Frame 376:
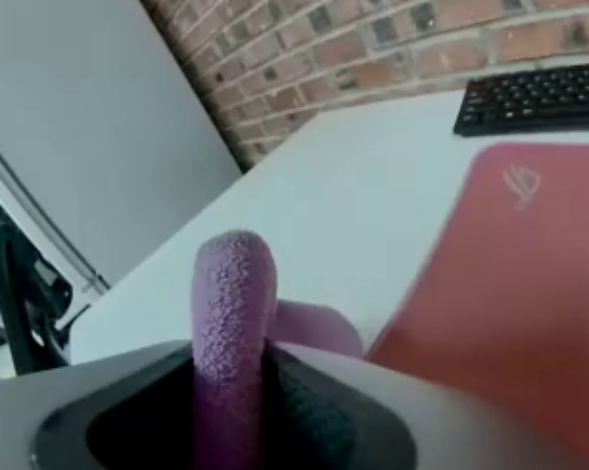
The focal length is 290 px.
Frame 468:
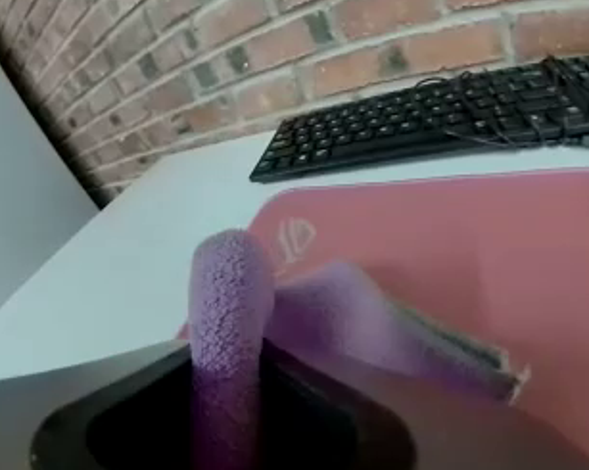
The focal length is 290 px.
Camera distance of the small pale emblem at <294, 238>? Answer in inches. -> 8.4 inches.
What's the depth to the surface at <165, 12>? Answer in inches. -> 12.5 inches.
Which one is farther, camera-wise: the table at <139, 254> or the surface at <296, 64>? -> The surface at <296, 64>.
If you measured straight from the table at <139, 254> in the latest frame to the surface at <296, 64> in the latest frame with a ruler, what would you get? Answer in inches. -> 11.9 inches.
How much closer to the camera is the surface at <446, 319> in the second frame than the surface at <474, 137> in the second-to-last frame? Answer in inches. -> 5.9 inches.
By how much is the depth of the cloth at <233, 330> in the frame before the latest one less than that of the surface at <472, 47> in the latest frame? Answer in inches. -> 6.7 inches.
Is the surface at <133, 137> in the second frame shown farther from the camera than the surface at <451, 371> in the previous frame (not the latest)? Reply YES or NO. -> YES.
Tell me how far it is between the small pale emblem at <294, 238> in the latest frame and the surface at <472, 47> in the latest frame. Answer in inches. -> 11.2 inches.
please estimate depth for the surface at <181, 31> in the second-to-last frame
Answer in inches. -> 24.9 inches.
